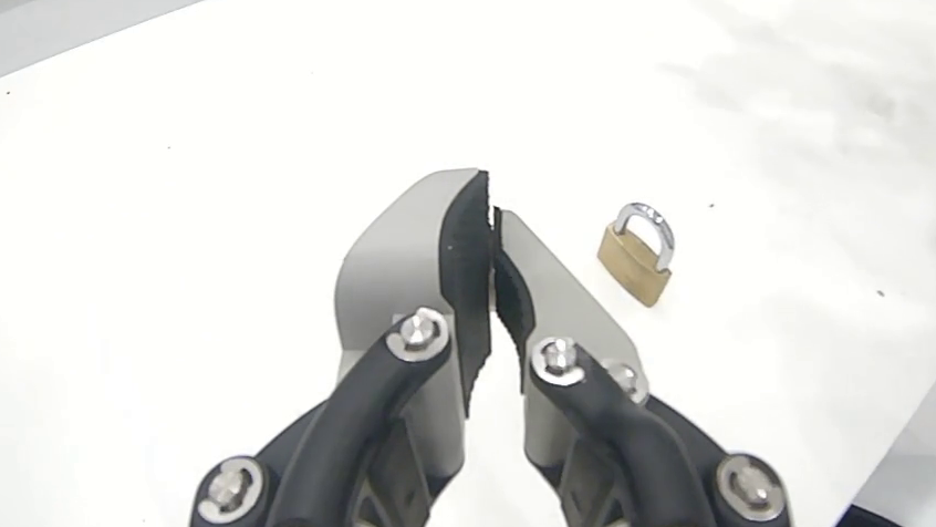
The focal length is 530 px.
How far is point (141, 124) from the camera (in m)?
0.379
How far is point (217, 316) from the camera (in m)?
0.296
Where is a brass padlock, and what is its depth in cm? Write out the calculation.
Position in the image: (636, 260)
Edge pixels: (609, 225), (670, 274)
Apparent span = √((670 − 609)² + (274 − 225)²) = 78 px
Physical span ≈ 4.2 cm
Depth = focal length × physical span ÷ apparent span = 530 × 4.2 ÷ 78 = 28.5 cm
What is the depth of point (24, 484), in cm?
23.9
